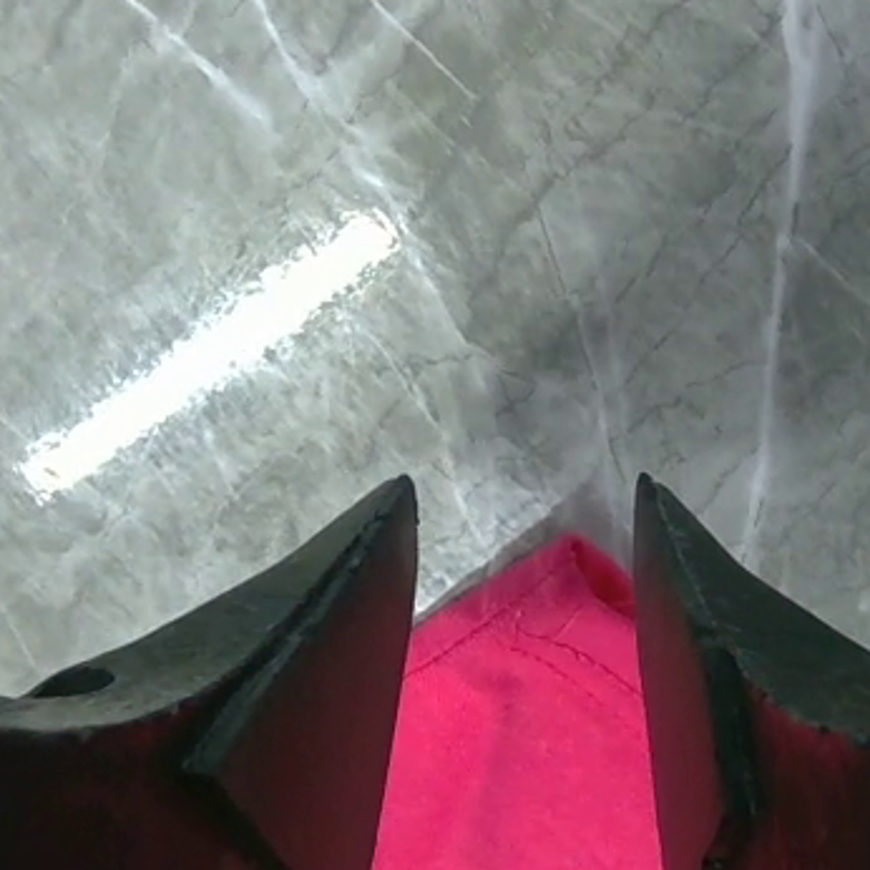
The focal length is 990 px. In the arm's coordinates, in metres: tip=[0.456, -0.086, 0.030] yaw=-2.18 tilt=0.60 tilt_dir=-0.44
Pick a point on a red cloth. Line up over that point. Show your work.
Red cloth: at (516, 866)
Spot straight below the gripper: (536, 465)
Error right in the picture ≈ -0.005 m
Error up in the picture ≈ -0.084 m
Picture right, in the arm's axes = (cos(yaw), sin(yaw)) = (cos(-2.18), sin(-2.18)) = (-0.572, -0.820)
Picture up, in the arm's axes = (-sin(yaw), cos(yaw)) = (0.820, -0.572)
Move = error right · picture right + error up · picture up = -0.005 · (-0.572, -0.820) + (-0.084) · (0.820, -0.572) = (-0.066, 0.052) m
Target = tip + move = (0.456, -0.086) + (-0.066, 0.052) = (0.390, -0.034) m
Distance to move = √((-0.066)² + 0.052²) = 0.084 m
Lined up already (within 0.02 m)? 0.084 ≥ 0.02, so no
